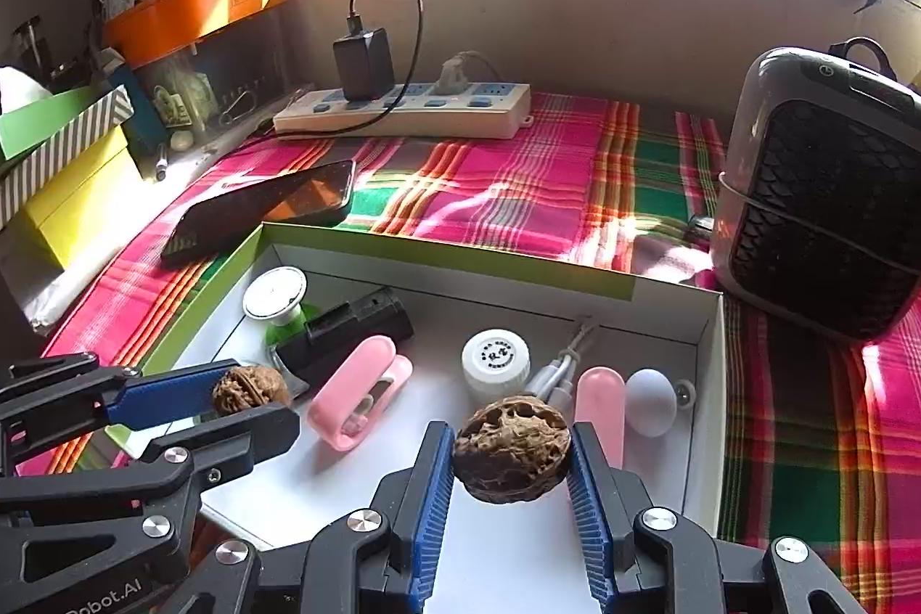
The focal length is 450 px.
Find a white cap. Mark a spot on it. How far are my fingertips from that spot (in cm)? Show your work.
Where the fingertips would meet: at (509, 446), depth ≈ 12.9 cm
White cap: at (496, 359), depth ≈ 17.3 cm
Ahead = object depth − fingertip depth = 17.3 − 12.9 = 4.4 cm
Right of the fingertips ≈ -0.4 cm
Down from the fingertips ≈ -2.2 cm
Straight-line distance = √(ahead² + right² + down²) = √(4.4² + (-0.4)² + (-2.2)²) = 4.9 cm
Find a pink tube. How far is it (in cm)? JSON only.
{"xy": [600, 410], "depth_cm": 15.1}
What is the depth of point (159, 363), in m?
0.167
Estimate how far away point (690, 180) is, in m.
0.296
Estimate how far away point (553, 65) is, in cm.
42.4
